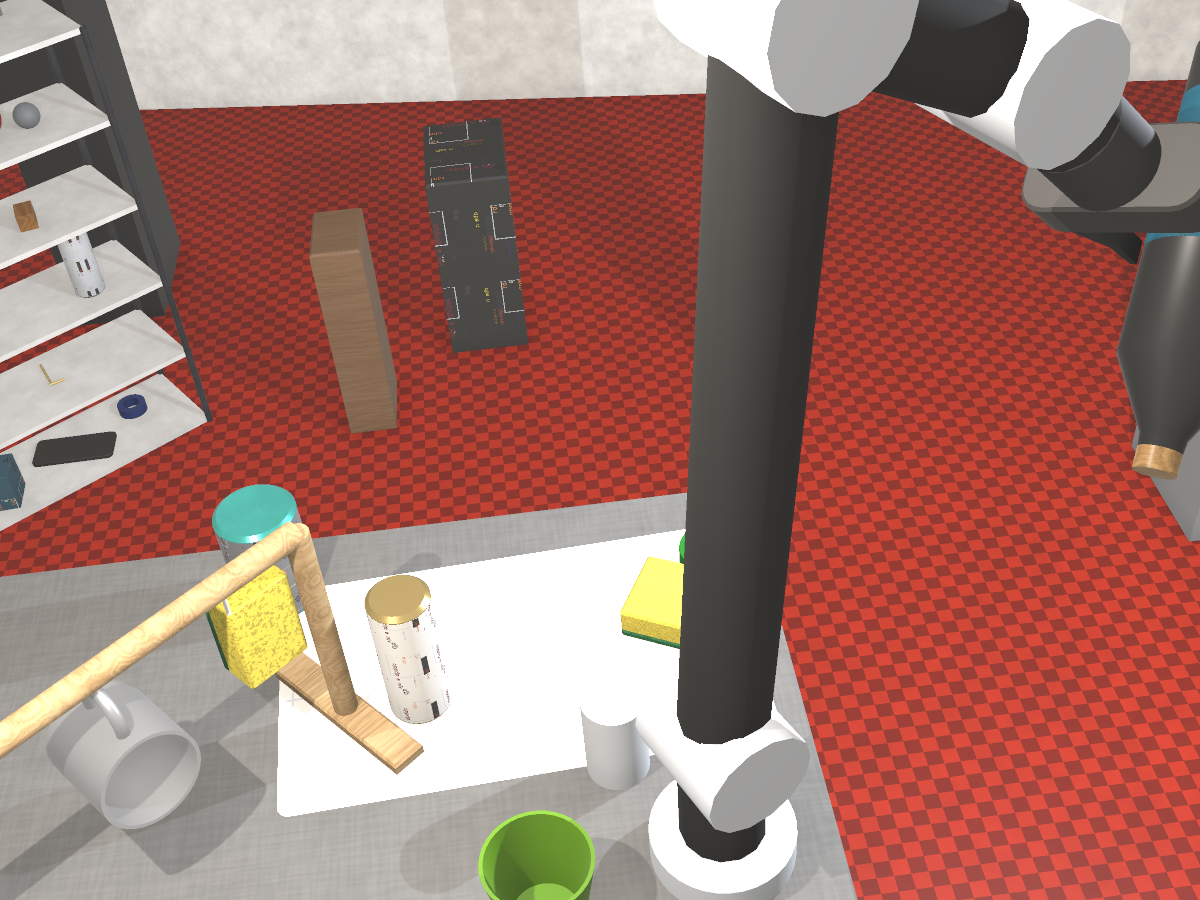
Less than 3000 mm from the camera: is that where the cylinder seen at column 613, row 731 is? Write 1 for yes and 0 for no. 1
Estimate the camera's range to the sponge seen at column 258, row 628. Approx. 1067 mm
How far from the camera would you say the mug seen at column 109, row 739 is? Approx. 979 mm
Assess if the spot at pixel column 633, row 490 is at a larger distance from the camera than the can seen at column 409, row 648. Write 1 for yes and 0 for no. 1
